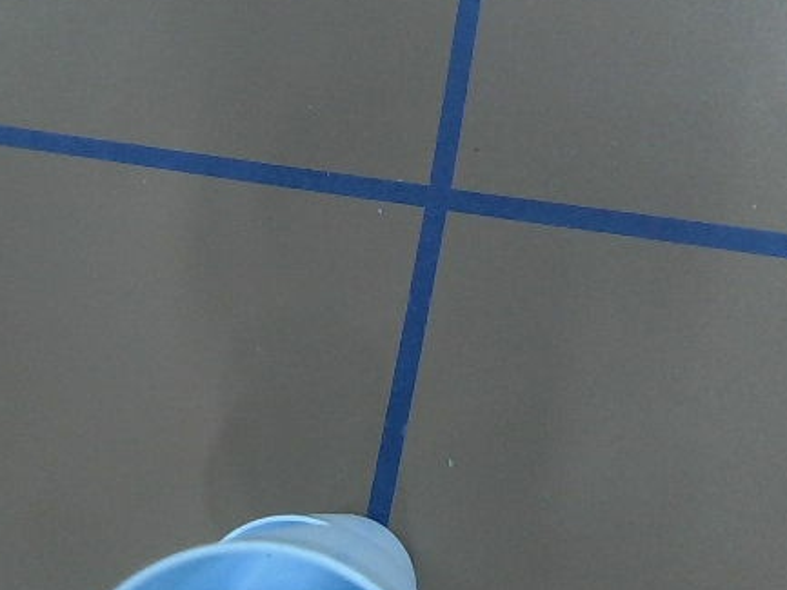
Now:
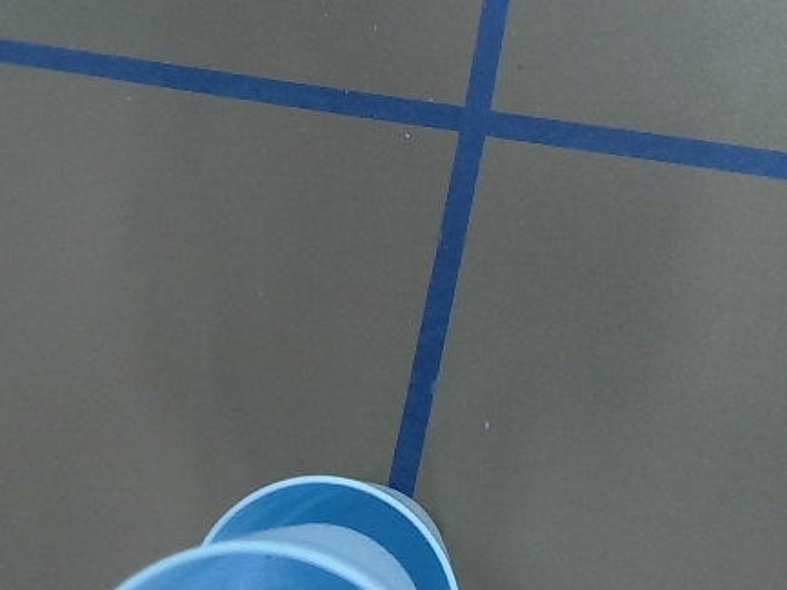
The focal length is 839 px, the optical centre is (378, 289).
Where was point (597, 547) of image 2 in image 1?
[544, 569]
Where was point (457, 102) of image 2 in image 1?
[422, 181]
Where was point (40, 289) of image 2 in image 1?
[74, 346]
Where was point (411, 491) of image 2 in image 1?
[386, 520]
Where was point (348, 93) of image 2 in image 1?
[330, 175]
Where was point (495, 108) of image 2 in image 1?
[455, 186]
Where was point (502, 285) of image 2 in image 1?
[462, 341]
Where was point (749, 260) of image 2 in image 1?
[675, 318]
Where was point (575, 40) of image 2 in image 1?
[524, 126]
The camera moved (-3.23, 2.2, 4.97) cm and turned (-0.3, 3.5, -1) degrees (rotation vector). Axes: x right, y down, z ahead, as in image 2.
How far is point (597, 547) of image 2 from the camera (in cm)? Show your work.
Same point in image 1: (544, 569)
Lens distortion: small
Corrected for the turn = (544, 569) rotated by (0.3, -3.5, 1) degrees = (486, 564)
Parallax in x = 486 - 597 = -111 px
Pixels from centre = 486 - 378 = 108 px
Depth = (focal length × move right - pixels from centre × move ahead) / parallax = (839 × (-3.23) - 108 × 4.97) / (-111) = (-2709.97 - 536.76) / (-111) = -3246.73 / (-111) = 29.2 cm
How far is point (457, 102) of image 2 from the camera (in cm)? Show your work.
Same point in image 1: (422, 181)
Lens distortion: small
Corrected for the turn = (422, 181) rotated by (0.3, -3.5, 1) degrees = (373, 177)
Parallax in x = 373 - 457 = -84 px
Pixels from centre = 373 - 378 = -5 px
Depth = (focal length × move right - pixels from centre × move ahead) / parallax = (839 × (-3.23) - (-5) × 4.97) / (-84) = (-2709.97 - (-24.85)) / (-84) = -2685.12 / (-84) = 32.0 cm
